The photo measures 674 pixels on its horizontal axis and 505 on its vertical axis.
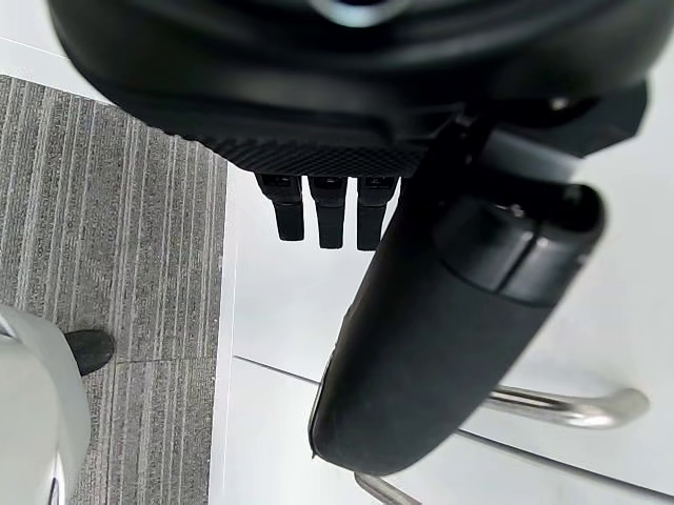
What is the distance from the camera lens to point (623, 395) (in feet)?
0.435

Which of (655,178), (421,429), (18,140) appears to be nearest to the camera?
(421,429)

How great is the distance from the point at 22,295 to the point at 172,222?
0.235m

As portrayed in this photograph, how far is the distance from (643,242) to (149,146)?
69.6 cm

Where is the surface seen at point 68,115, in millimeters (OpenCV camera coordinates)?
(-470, -252, 501)

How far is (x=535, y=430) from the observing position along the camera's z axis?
0.159m

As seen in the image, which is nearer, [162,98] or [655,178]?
[162,98]

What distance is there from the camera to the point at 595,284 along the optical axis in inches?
5.79

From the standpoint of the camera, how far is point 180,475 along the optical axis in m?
0.544

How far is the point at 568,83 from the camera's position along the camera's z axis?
4.3cm

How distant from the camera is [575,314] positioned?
15.2 cm

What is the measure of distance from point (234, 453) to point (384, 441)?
530 mm

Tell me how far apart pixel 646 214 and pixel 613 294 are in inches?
1.47

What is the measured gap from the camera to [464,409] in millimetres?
60

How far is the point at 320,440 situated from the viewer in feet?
0.239

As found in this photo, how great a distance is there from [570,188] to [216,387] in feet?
2.147

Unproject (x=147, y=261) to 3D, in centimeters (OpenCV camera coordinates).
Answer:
(-36.3, -1.2, 54.6)

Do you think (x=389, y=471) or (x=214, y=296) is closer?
(x=389, y=471)

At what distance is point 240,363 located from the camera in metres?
0.500

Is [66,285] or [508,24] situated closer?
[508,24]

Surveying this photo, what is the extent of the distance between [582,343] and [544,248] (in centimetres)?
14.1

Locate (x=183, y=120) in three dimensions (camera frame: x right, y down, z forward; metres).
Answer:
(-0.028, -0.024, 0.051)

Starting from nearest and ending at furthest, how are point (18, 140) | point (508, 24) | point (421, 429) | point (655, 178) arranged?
point (508, 24) < point (421, 429) < point (655, 178) < point (18, 140)
